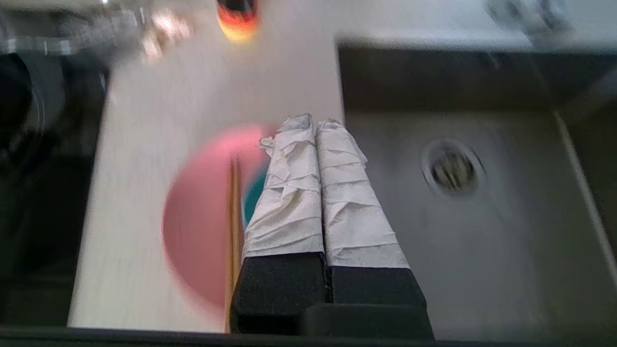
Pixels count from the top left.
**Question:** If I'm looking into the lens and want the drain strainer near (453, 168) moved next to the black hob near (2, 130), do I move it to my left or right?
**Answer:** right

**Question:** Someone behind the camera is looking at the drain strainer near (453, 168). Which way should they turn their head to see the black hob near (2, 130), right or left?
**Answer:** left

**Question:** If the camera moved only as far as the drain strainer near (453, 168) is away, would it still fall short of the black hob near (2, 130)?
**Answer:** no

